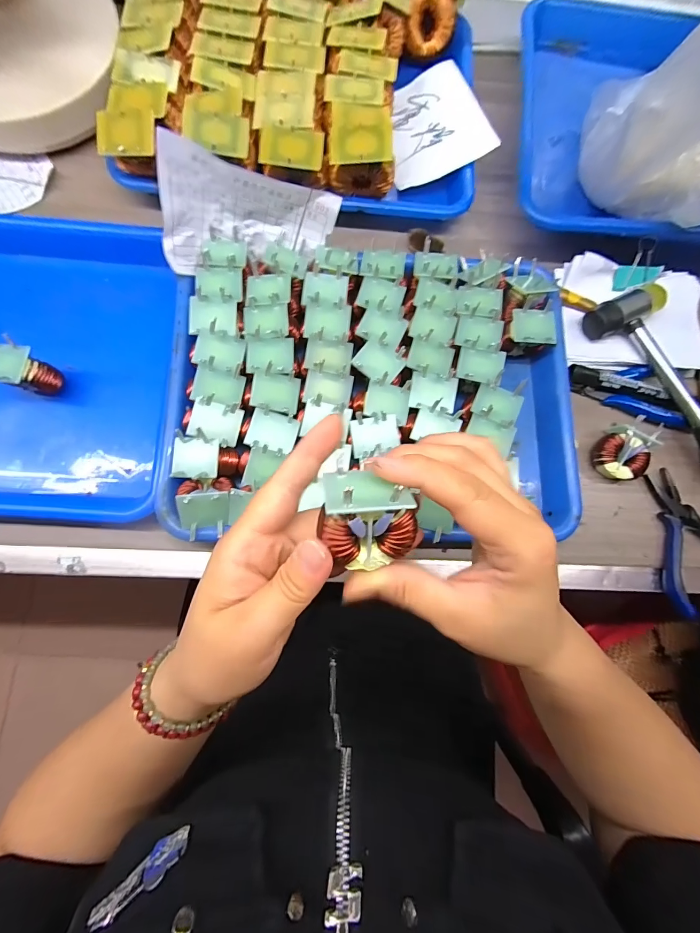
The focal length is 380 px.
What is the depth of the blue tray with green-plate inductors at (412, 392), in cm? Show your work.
Edges: (174, 389), (569, 389)
Physical size ≈ 31.9 cm
Apparent size = 569 - 174 = 395 px
Distance from the camera = focal length · physical size / apparent size = 380 · 31.9 / 395 = 30.7 cm
